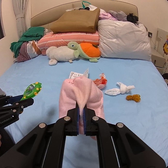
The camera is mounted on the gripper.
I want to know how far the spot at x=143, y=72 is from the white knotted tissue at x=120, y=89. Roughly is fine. 283 mm
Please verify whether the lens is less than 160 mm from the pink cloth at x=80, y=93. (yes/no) yes
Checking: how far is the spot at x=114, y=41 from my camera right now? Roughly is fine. 471 mm
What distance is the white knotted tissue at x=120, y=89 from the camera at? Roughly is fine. 313 mm
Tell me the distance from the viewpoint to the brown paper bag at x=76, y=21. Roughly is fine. 492 mm
